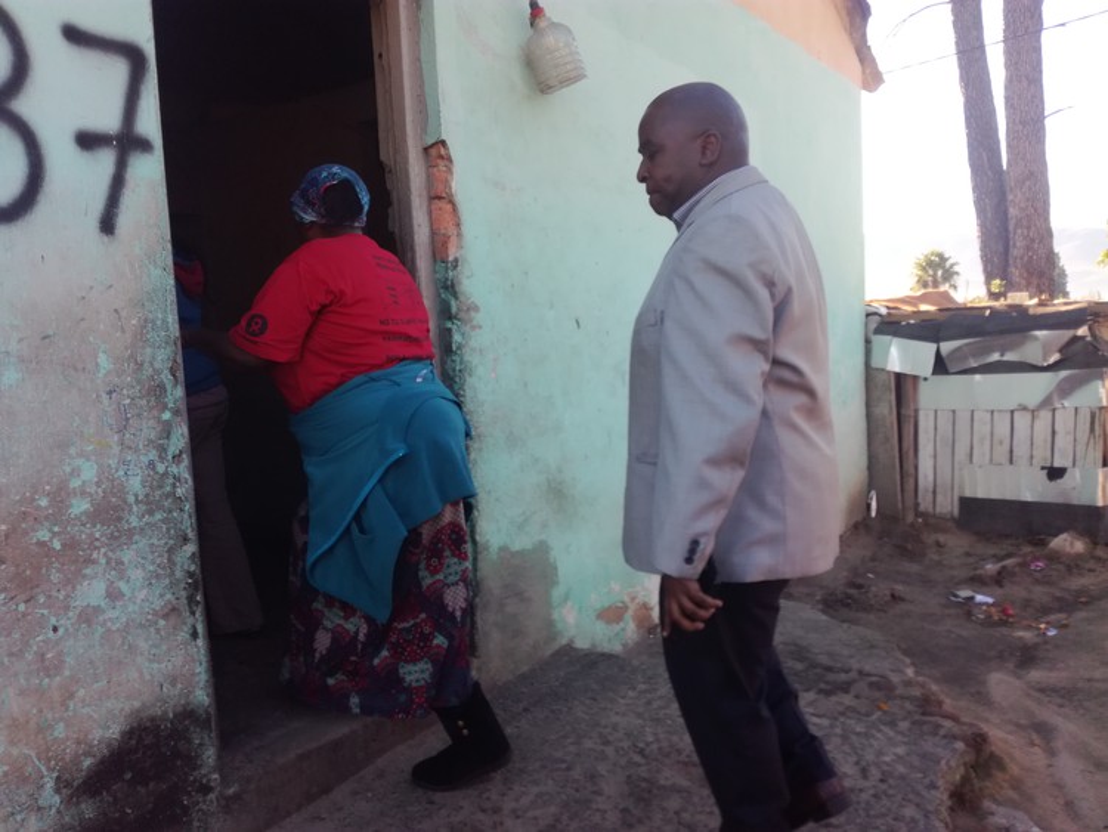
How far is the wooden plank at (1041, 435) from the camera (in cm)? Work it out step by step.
Opposite edges: (1042, 410), (1042, 466)
Real size ≈ 40.9 cm
Size in pixels = 466 − 410 = 56 px
Focal length ≈ 910 px
Distance = focal length × real size ÷ size in pixels = 910 × 40.9 ÷ 56 = 664.6 cm
